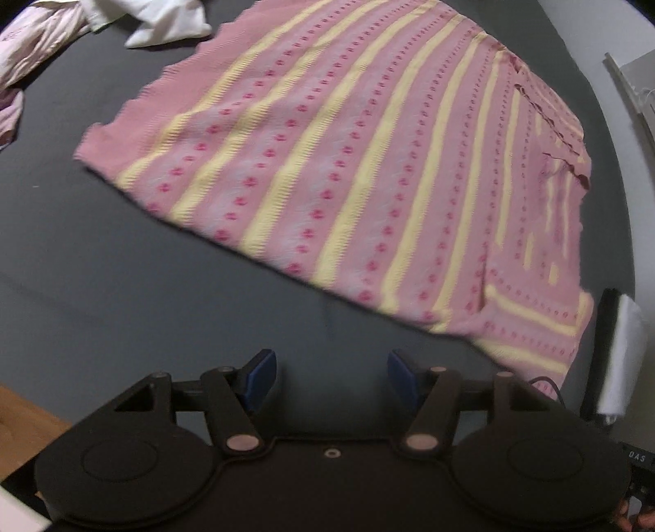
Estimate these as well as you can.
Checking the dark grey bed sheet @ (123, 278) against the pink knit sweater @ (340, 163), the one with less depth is the dark grey bed sheet.
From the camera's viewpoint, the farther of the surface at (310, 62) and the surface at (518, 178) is the surface at (518, 178).
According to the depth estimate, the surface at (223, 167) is 19.6 cm from the camera.
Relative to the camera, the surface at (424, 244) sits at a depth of 24.7 cm.
